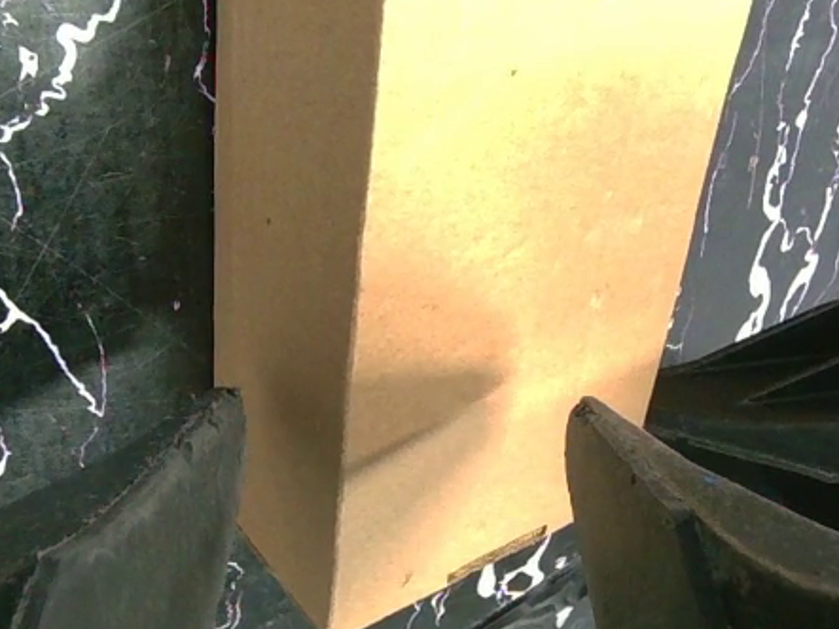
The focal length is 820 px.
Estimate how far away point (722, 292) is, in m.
0.33
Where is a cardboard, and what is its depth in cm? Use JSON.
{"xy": [481, 0], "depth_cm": 11.6}
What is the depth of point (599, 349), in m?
0.17
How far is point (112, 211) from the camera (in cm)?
14.9
